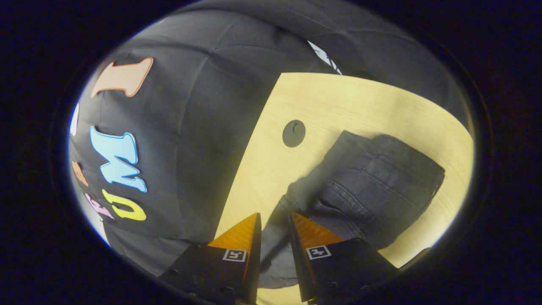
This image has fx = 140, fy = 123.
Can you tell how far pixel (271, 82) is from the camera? 0.466 m
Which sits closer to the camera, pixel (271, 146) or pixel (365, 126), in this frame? pixel (365, 126)
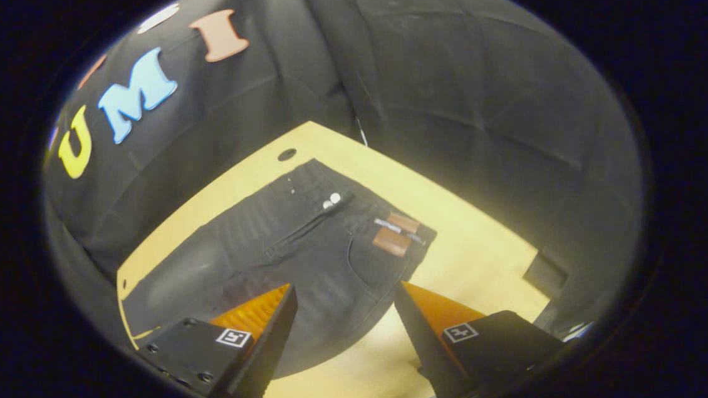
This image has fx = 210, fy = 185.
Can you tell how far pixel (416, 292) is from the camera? 0.115 m
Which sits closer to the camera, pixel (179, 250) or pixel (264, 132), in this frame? pixel (179, 250)
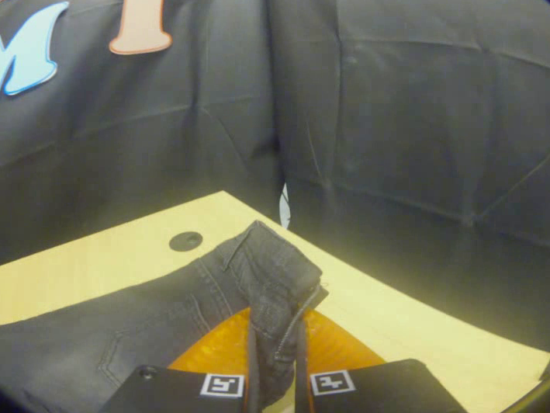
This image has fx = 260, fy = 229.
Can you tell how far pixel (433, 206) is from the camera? 0.450 m
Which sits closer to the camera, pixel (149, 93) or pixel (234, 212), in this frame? pixel (234, 212)
